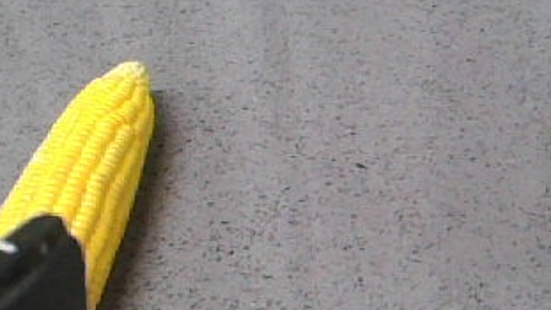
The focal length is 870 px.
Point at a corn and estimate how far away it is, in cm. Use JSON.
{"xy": [82, 167], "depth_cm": 37.3}
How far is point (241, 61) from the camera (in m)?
0.513
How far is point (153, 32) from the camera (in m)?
0.545
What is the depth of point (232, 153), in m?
0.444
